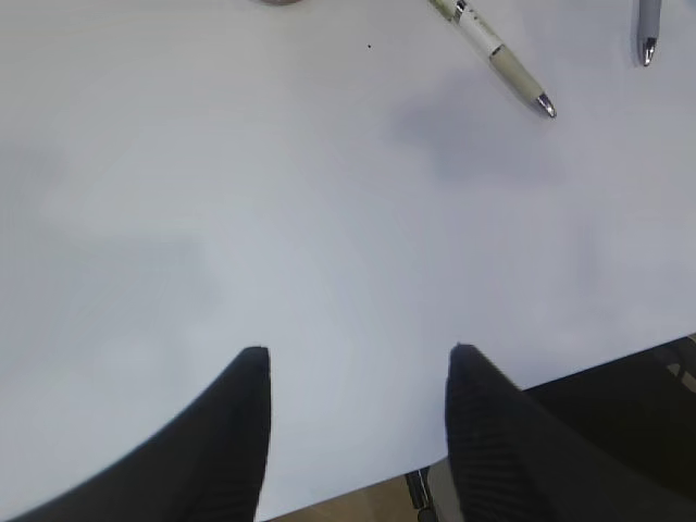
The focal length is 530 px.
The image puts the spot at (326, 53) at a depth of three hundred forty-six millimetres.
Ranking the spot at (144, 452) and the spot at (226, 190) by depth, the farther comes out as the spot at (226, 190).
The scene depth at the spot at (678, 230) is three hundred thirty-one millimetres.
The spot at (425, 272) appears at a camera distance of three hundred thirty-five millimetres.
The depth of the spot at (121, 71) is three hundred fifty-one millimetres.
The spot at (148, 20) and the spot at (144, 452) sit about three hundred forty-one millimetres from each other.
